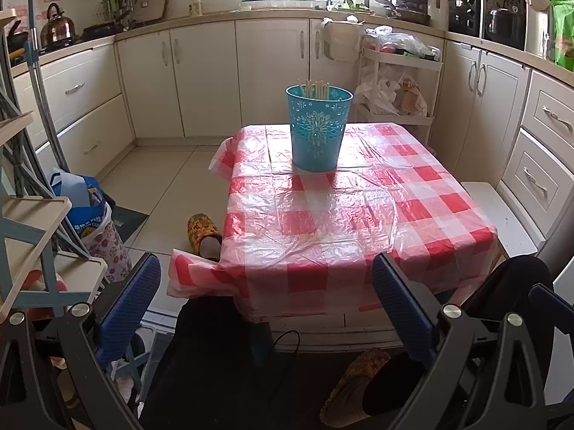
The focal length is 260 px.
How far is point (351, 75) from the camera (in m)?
1.219
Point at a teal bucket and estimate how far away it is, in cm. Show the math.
Pixel: (319, 129)
Endpoints: (289, 120), (344, 133)
Size in pixels = √((344 - 289)² + (133 - 120)²) = 57 px
True size ≈ 11.3 cm
Depth = focal length · true size / size in pixels = 260 · 11.3 / 57 = 51.5 cm
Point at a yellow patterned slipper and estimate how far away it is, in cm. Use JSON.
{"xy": [203, 234], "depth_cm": 86.4}
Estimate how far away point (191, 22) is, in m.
1.154
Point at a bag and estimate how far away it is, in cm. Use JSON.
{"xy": [96, 220], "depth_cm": 64.6}
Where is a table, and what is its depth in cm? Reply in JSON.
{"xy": [351, 227], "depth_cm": 40.1}
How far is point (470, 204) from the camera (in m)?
0.413
